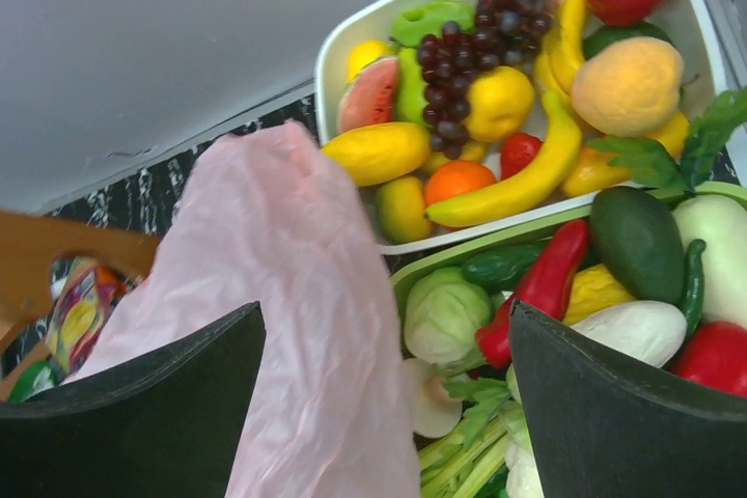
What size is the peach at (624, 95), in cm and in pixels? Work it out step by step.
Physical span ≈ 7.4 cm
Opposite edges: (620, 136), (632, 37)
Span in the image = √((632 − 620)² + (136 − 37)²) = 100 px
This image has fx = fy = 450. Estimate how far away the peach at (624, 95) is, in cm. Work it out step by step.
Distance from the camera = focal length × physical span / span in the image = 450 × 7.4 / 100 = 33.3 cm
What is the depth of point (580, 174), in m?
0.409
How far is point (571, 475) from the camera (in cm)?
9.8
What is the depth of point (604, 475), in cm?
8.3
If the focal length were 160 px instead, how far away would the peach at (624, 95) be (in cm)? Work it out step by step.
Distance from the camera = focal length × physical span / span in the image = 160 × 7.4 / 100 = 11.8 cm
